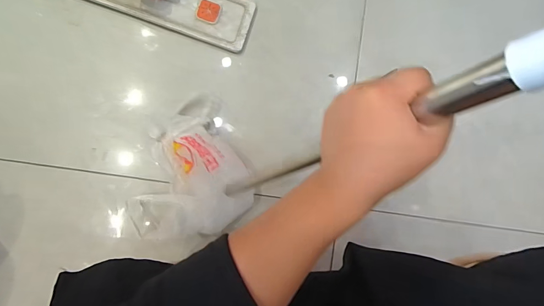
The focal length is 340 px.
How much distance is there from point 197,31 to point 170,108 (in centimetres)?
16.2

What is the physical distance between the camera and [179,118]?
2.160ft

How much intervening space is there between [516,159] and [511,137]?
5.4cm

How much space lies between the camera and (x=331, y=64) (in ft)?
2.357

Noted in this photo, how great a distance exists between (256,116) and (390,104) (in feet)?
1.680

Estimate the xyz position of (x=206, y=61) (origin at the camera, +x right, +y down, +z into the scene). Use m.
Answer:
(-0.132, -0.184, 0.688)

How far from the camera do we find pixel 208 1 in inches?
26.65

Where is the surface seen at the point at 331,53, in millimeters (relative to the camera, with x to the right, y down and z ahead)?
(124, -209, 719)

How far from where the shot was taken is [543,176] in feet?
2.528

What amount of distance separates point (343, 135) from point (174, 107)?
48.3cm

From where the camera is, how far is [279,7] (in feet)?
2.352

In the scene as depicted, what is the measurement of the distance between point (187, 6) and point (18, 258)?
0.596 m

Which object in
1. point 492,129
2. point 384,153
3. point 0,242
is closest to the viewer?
point 384,153

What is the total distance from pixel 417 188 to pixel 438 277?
368 mm

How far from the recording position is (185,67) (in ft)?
2.266

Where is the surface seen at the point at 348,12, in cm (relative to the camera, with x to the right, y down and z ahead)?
(16.1, -29.6, 72.9)

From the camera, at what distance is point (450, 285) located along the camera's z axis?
15.70 inches

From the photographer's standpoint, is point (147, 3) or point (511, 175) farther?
point (511, 175)

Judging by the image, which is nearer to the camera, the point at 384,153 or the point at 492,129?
the point at 384,153

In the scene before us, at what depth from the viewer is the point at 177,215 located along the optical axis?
0.619 m

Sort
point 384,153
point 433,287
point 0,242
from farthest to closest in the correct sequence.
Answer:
point 0,242
point 433,287
point 384,153

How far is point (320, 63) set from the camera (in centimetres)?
71.9

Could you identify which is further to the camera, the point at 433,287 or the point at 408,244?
the point at 408,244
